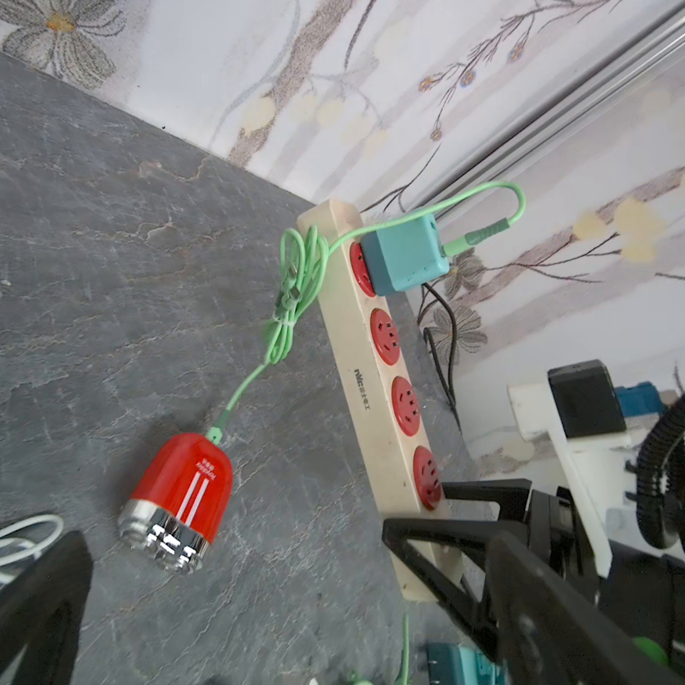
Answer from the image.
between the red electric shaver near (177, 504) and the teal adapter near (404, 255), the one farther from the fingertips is the teal adapter.
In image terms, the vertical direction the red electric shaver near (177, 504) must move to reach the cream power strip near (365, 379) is up.
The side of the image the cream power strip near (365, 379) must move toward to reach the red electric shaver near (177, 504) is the left.
